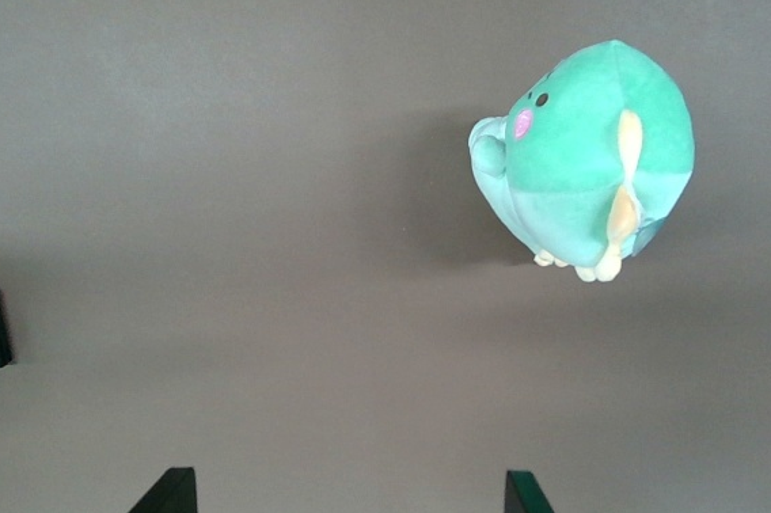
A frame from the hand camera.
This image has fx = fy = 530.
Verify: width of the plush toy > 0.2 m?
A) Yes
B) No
B)

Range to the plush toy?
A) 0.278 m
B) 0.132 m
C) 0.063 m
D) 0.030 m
A)

